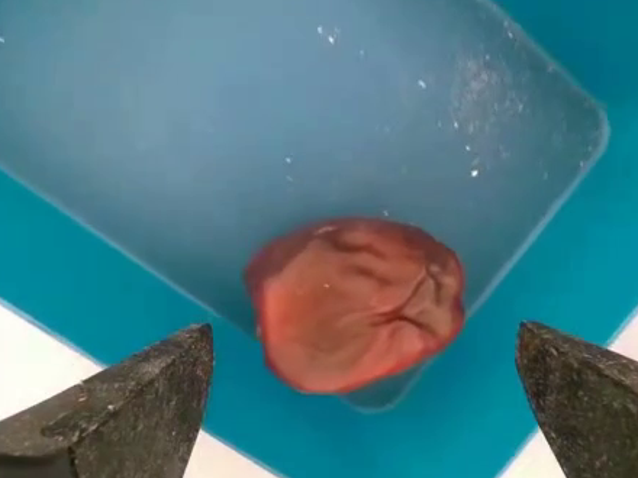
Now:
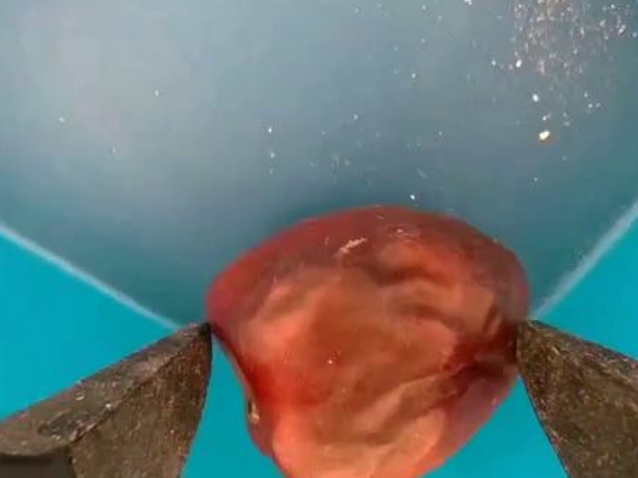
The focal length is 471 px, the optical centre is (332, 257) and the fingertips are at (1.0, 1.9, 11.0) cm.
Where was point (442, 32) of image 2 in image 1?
[406, 105]
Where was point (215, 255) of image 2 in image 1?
[246, 252]
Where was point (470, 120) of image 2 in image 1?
[425, 161]
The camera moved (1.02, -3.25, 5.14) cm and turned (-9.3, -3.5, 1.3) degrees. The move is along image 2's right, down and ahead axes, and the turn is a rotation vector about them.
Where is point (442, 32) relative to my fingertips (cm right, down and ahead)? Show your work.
Match in image 1: (406, 105)
Lens distortion: small
Corrected for the turn = (406, 105) rotated by (9.3, 3.5, -1.3) degrees = (438, 10)
Disparity in y = 10 − 32 = -22 px
Pixels from centre = 10 − 257 = -247 px
Depth = (focal length × move down − pixels from centre × move ahead) / disparity = (471 × (-3.25) − (-247) × 5.14) / (-22) = (-1530.75 − (-1269.58)) / (-22) = -261.17 / (-22) = 11.9 cm
Right of the camera = (x − centre x) × depth / focal length = (442 − 332) × 11.9 / 471 = 2.8 cm
Down from the camera = (y − centre y) × depth / focal length = (32 − 257) × 11.9 / 471 = -5.7 cm
Offset = (right, down, depth) − fingertips = (2.8, -5.7, 11.9) − (1.0, 1.9, 11.0) = (1.8, -7.6, 0.9) cm
Would closing now pinch that exact spot? no
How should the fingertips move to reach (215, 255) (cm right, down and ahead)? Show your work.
Match in image 1: (246, 252)
Lens distortion: small
Corrected for the turn = (246, 252) rotated by (9.3, 3.5, -1.3) degrees = (273, 177)
Disparity in y = 177 − 255 = -78 px
Pixels from centre = 177 − 257 = -80 px
Depth = (focal length × move down − pixels from centre × move ahead) / disparity = (471 × (-3.25) − (-80) × 5.14) / (-78) = (-1530.75 − (-411.2)) / (-78) = -1119.55 / (-78) = 14.4 cm
Right of the camera = (x − centre x) × depth / focal length = (215 − 332) × 14.4 / 471 = -3.6 cm
Down from the camera = (y − centre y) × depth / focal length = (255 − 257) × 14.4 / 471 = -0.1 cm
Offset = (right, down, depth) − fingertips = (-3.6, -0.1, 14.4) − (1.0, 1.9, 11.0) = (-4.6, -2.0, 3.4) cm
Would closing now pinch that exact spot? no
